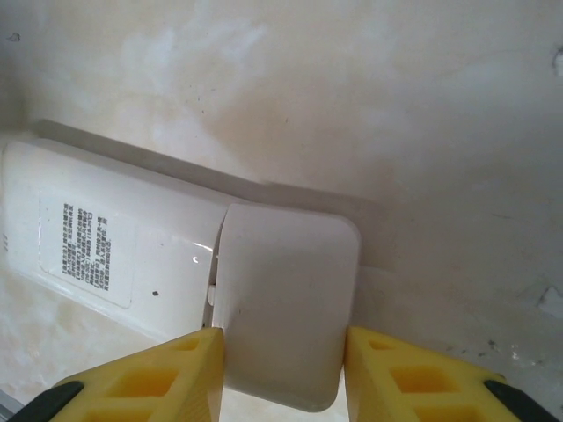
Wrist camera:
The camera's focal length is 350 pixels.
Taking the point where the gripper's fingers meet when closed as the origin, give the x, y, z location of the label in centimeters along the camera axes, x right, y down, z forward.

(-6.6, -2.3, 2.0)

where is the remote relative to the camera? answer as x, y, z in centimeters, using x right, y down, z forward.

(-4.5, 0.4, 10.4)

